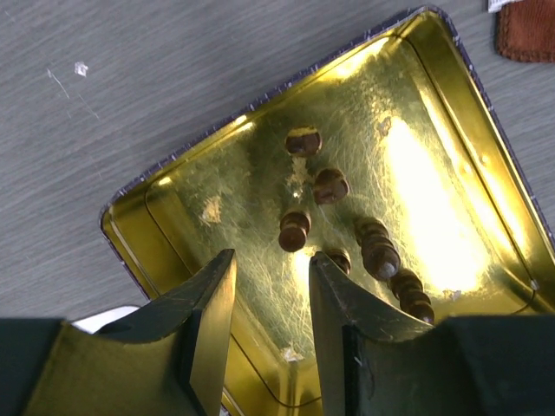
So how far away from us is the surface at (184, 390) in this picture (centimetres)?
Looks like 6.6 cm.
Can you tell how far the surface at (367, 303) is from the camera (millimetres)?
Looks like 88 mm.
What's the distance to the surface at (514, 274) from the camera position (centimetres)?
The surface at (514, 274) sits about 20.8 cm away.
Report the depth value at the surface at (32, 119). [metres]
Estimated at 0.221 m.
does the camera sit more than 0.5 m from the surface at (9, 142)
No
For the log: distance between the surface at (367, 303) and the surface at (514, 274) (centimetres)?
Approximately 16.4 cm.
